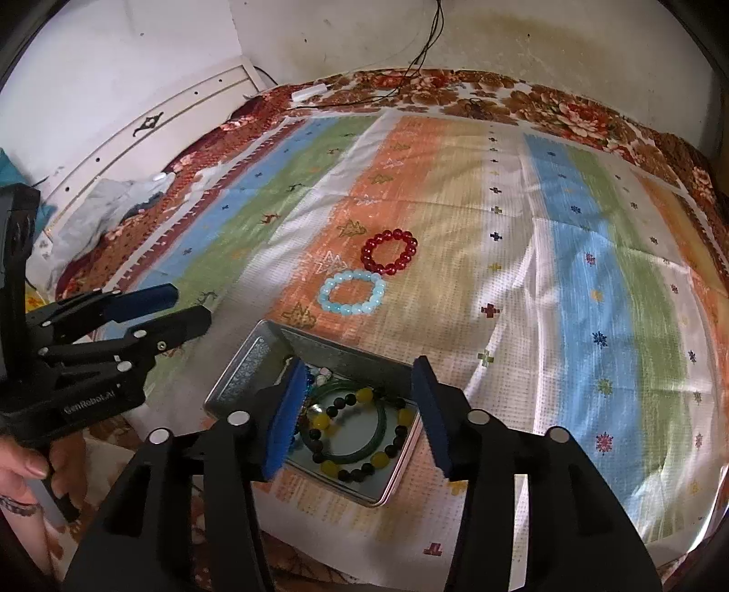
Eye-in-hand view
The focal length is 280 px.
Give me the range from the camera to the surface at (375, 264). Measure in centimetres. Number only.
32.2
Range to the surface at (300, 386) in centimetres? Number only.
10.3
When you look at this picture and think about how far things are from the camera, which would you say is nearer, the surface at (182, 491) or the surface at (485, 209)?
surface at (182, 491)
Checking: how far is the surface at (297, 175) from my camera right now in centimetres? Number only.
49.2
